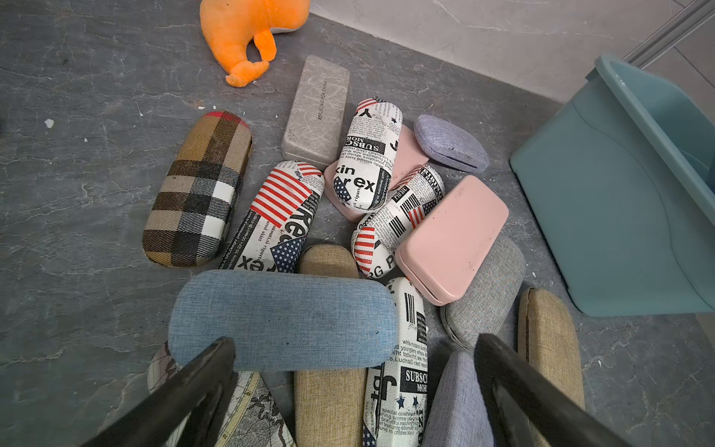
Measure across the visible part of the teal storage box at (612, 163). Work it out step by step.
Real size ≈ 31.5 cm
Edge pixels: (612, 57), (612, 315)
Size in the image = 315 − 57 = 258 px
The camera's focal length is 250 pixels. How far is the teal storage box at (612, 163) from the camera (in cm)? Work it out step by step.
Depth = focal length × real size / size in the image = 250 × 31.5 / 258 = 30.5 cm
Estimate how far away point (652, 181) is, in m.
0.270
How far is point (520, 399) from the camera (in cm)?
7.2
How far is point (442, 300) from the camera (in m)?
0.228
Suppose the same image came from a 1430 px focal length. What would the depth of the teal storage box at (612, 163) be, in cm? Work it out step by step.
Depth = focal length × real size / size in the image = 1430 × 31.5 / 258 = 174.6 cm
